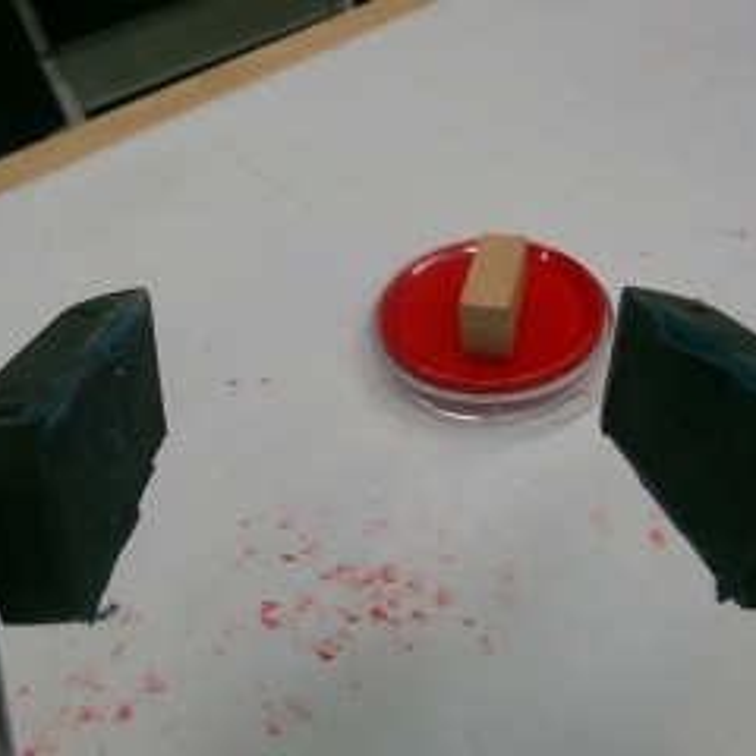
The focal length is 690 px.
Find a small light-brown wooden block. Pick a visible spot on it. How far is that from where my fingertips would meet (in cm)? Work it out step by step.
Where the fingertips would meet: pixel (380, 349), depth ~ 10.8 cm
Small light-brown wooden block: pixel (496, 278), depth ~ 20.7 cm
Forward = object depth - fingertip depth = 20.7 - 10.8 = 9.9 cm
Right of the fingertips ~ 3.9 cm
Down from the fingertips ~ -2.6 cm
Straight-line distance = sqrt(forward**2 + right**2 + down**2) = sqrt(9.9**2 + 3.9**2 + (-2.6)**2) = 11.0 cm
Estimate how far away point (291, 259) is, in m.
0.29
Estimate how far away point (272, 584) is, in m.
0.19
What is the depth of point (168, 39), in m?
1.65
